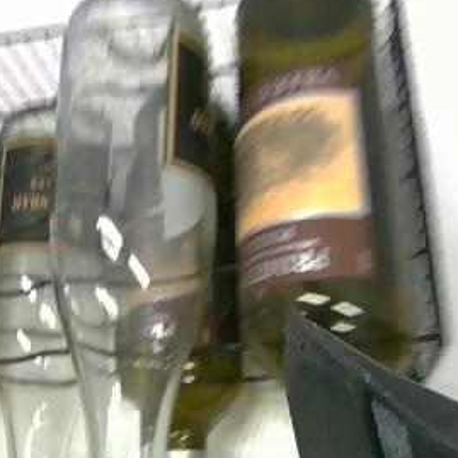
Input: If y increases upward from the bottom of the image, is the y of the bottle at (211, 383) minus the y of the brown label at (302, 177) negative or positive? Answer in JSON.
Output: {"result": "negative"}
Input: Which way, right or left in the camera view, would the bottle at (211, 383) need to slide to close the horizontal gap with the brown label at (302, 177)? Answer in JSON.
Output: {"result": "right"}
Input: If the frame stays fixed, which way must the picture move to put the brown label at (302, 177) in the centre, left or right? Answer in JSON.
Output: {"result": "left"}
